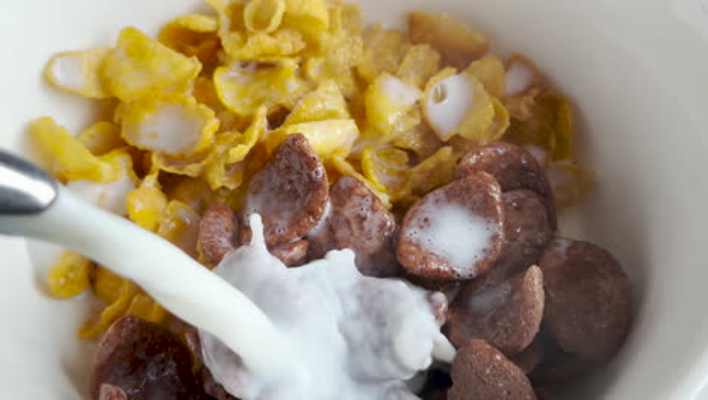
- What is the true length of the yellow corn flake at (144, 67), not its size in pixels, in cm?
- 2.3 cm
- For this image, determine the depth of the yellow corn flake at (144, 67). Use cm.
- 30.4 cm
